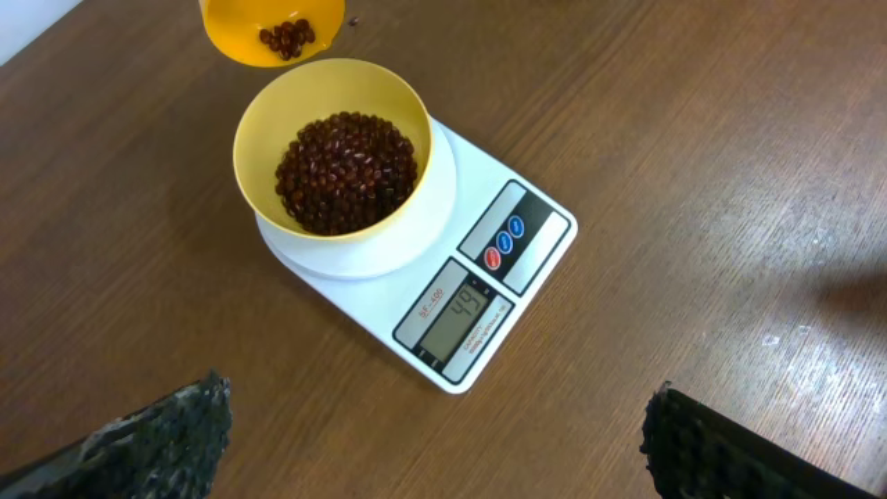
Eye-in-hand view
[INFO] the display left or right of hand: right
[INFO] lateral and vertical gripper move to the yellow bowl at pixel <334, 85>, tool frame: left: 73 mm, up: 39 mm
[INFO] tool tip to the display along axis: 188 mm
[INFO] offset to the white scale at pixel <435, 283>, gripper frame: left: 6 mm, down: 83 mm, forward: 196 mm
